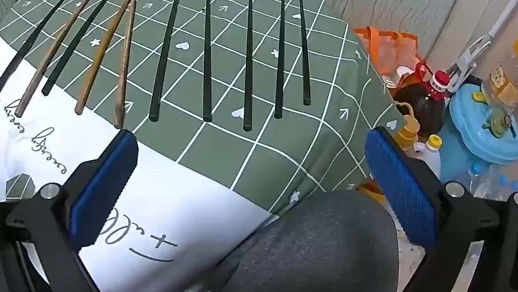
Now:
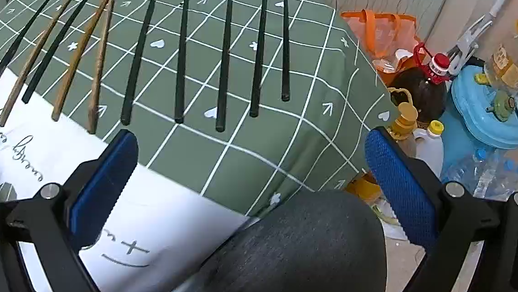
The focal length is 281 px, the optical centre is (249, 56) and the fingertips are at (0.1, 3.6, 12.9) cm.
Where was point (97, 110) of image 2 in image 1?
[123, 106]
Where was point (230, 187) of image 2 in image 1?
[257, 182]
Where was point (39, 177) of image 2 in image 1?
[62, 170]
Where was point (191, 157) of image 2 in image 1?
[219, 154]
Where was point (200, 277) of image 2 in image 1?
[218, 274]
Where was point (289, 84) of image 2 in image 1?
[310, 89]
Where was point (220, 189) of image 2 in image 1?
[248, 184]
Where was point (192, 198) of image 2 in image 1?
[221, 193]
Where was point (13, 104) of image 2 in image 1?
[32, 96]
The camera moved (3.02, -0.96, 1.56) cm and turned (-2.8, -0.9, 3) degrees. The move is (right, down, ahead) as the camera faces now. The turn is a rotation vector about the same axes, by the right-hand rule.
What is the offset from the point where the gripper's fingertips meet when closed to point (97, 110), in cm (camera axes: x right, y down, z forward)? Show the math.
Match in image 1: (123, 106)
Lens distortion: too large to triangulate
Depth ≈ 23.1 cm
Right of the camera ≈ -14.2 cm
Down from the camera ≈ 5.1 cm
From the fingertips = (right, down, depth) - fingertips = (-14.2, 5.1, 23.1) - (0.1, 3.6, 12.9) = (-14.3, 1.5, 10.2) cm
Would the fingertips close on that exact spot? no
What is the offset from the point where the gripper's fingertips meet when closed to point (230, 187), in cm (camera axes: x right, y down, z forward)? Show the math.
Match in image 1: (257, 182)
Lens distortion: too large to triangulate
Depth ≈ 20.1 cm
Right of the camera ≈ -1.5 cm
Down from the camera ≈ 10.2 cm
From the fingertips = (right, down, depth) - fingertips = (-1.5, 10.2, 20.1) - (0.1, 3.6, 12.9) = (-1.6, 6.6, 7.2) cm
Would the fingertips close on that exact spot? no
